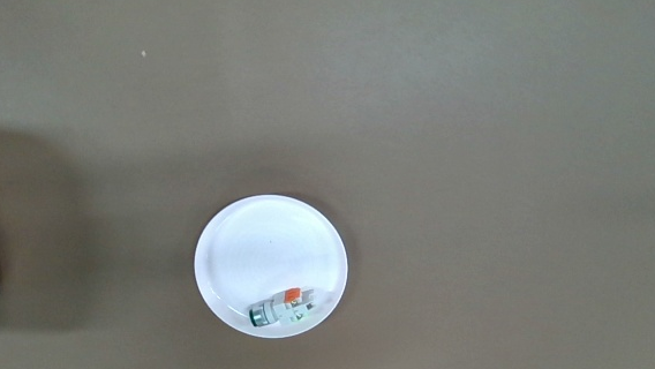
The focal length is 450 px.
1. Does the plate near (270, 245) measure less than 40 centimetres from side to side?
Yes
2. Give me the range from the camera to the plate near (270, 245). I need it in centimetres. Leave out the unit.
54.9
